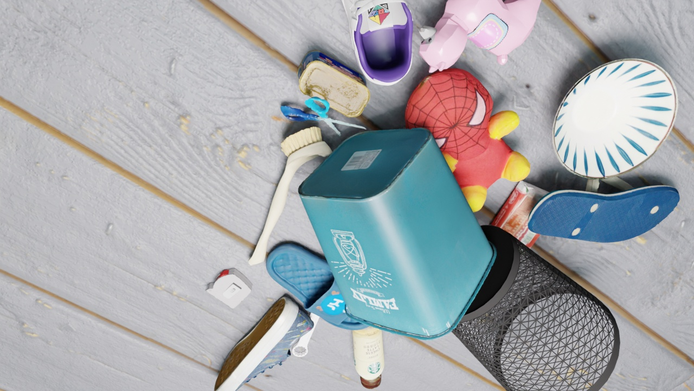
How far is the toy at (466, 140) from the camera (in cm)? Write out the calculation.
Edge pixels: (432, 73), (518, 181)
Real span across the view ≈ 19.8 cm
Apparent span = √((518 − 432)² + (181 − 73)²) = 138 px
Focal length ≈ 500 px
Depth = focal length × real span ÷ apparent span = 500 × 19.8 ÷ 138 = 71.7 cm
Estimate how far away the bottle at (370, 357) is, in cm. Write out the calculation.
Edge pixels: (366, 327), (371, 388)
Real span across the view ≈ 11.3 cm
Apparent span = √((371 − 366)² + (388 − 327)²) = 61 px
Depth = focal length × real span ÷ apparent span = 500 × 11.3 ÷ 61 = 92.6 cm
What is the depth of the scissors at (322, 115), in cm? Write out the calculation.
Edge pixels: (286, 105), (365, 129)
Real span across the view ≈ 11.5 cm
Apparent span = √((365 − 286)² + (129 − 105)²) = 83 px
Depth = focal length × real span ÷ apparent span = 500 × 11.5 ÷ 83 = 69.3 cm
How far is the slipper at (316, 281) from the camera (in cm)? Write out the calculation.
Edge pixels: (275, 245), (364, 328)
Real span across the view ≈ 20.3 cm
Apparent span = √((364 − 275)² + (328 − 245)²) = 122 px
Depth = focal length × real span ÷ apparent span = 500 × 20.3 ÷ 122 = 83.2 cm
